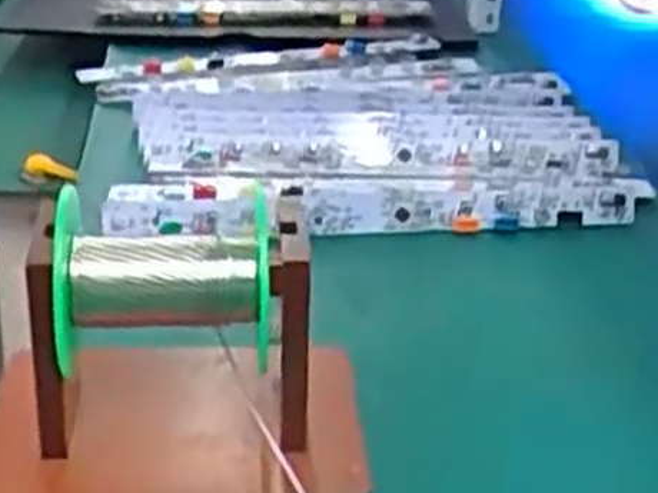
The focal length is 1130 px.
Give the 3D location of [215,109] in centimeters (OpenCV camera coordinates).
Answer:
(-7.4, -8.9, 72.8)

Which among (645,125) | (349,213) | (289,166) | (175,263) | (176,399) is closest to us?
(175,263)

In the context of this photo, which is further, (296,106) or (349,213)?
(296,106)

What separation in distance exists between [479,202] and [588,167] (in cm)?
10.5

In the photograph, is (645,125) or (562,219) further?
(645,125)

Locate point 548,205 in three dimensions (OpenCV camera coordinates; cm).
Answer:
(11.9, -2.3, 61.2)

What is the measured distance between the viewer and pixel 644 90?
1.044 metres

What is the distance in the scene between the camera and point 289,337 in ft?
1.332

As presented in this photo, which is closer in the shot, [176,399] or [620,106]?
[176,399]

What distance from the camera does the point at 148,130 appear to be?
712mm

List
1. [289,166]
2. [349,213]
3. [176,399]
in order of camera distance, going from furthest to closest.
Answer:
[289,166]
[349,213]
[176,399]

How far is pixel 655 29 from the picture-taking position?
99.9cm

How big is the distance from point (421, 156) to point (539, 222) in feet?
0.324

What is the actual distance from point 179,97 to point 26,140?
126mm

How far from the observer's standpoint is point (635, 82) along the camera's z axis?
41.05 inches

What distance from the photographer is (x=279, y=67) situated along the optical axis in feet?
2.719

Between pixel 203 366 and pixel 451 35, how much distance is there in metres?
0.544

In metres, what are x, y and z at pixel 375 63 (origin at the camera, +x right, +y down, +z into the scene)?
(0.035, -0.140, 0.857)

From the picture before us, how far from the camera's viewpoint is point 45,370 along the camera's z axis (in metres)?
0.393

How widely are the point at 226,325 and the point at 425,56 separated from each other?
0.508 meters

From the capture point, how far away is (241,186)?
625 mm

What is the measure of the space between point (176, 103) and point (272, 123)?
0.260ft

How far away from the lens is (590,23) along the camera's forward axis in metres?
1.009
